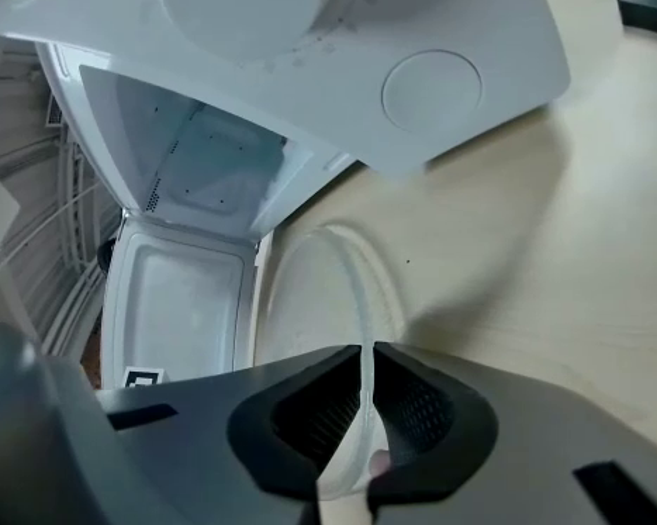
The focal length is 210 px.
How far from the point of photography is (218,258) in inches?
14.40

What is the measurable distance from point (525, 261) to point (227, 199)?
1.420ft

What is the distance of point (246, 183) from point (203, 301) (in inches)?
9.09

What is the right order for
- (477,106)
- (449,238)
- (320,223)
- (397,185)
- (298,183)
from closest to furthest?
1. (477,106)
2. (449,238)
3. (397,185)
4. (298,183)
5. (320,223)

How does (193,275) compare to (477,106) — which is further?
(193,275)

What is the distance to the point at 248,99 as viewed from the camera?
0.065m

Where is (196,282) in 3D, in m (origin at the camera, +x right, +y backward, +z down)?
(-0.227, -0.349, 0.036)

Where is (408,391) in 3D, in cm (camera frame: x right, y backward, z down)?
(3.1, -7.8, 5.5)

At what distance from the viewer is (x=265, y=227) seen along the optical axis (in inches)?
12.31

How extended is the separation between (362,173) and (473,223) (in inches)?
4.35

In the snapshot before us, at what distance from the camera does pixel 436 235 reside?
9.8 cm

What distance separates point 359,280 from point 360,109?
0.353 ft

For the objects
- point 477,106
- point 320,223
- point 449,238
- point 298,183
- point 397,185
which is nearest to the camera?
point 477,106

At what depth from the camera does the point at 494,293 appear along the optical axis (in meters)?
0.070

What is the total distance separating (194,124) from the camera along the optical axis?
348 millimetres

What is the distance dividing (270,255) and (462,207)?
0.339 meters

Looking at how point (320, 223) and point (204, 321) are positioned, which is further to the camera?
point (204, 321)

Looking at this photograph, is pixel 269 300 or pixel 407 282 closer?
pixel 407 282

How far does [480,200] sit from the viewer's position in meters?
0.079

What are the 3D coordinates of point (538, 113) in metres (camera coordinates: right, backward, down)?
(0.090, -0.051, -0.065)

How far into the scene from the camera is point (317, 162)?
152 mm

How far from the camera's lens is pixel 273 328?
302 mm

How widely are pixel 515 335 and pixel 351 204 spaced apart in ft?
0.490
